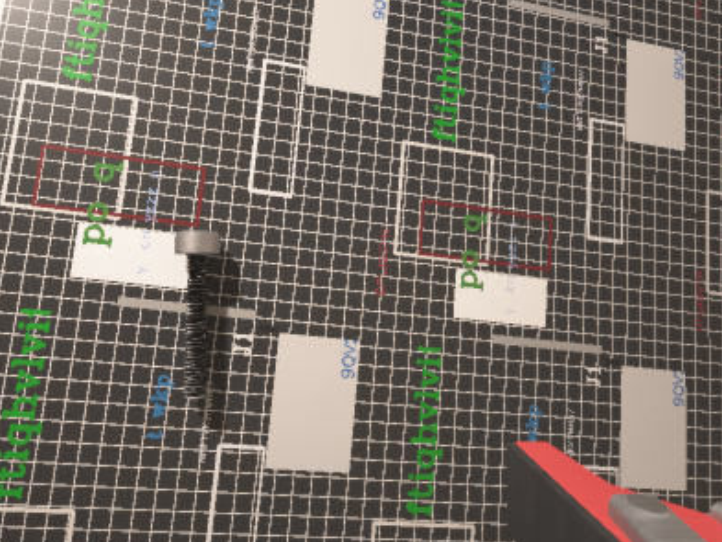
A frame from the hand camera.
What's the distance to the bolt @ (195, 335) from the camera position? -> It's about 18.5 centimetres away.
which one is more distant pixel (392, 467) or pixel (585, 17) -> Pixel (585, 17), I'd say.
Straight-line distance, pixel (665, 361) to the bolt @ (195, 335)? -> approx 23.9 centimetres
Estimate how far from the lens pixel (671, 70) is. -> It's 28.7 centimetres away.
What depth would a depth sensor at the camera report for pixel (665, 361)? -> It's 27.8 centimetres away.
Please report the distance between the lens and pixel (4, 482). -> The depth is 17.1 centimetres.
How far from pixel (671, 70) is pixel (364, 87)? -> I get 18.0 centimetres.
